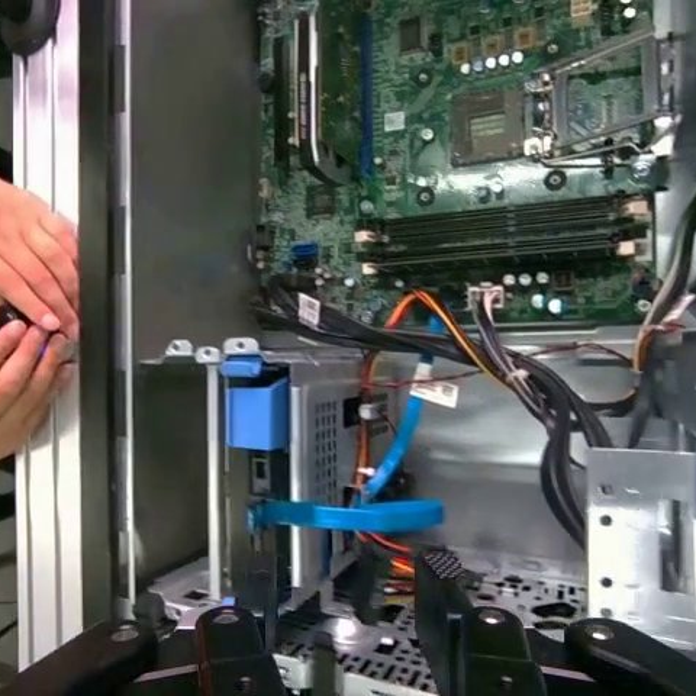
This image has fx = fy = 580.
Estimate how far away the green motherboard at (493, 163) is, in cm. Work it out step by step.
Actual size ≈ 24.8 cm
Endpoints: (263, 163), (660, 163)
Apparent size = 660 - 263 = 397 px
Depth = focal length · actual size / apparent size = 580 · 24.8 / 397 = 36.2 cm
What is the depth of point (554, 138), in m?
0.322
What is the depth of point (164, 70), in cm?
30.0
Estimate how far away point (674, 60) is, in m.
0.276
